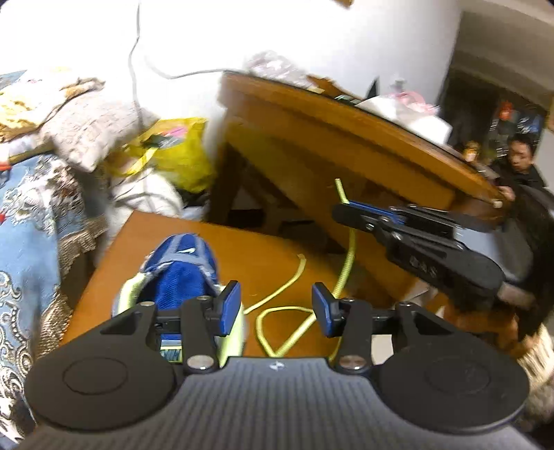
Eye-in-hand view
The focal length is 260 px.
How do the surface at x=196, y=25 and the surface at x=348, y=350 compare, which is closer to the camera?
The surface at x=348, y=350.
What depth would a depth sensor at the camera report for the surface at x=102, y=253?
Around 0.708 m.
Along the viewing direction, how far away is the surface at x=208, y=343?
Around 0.068 m.
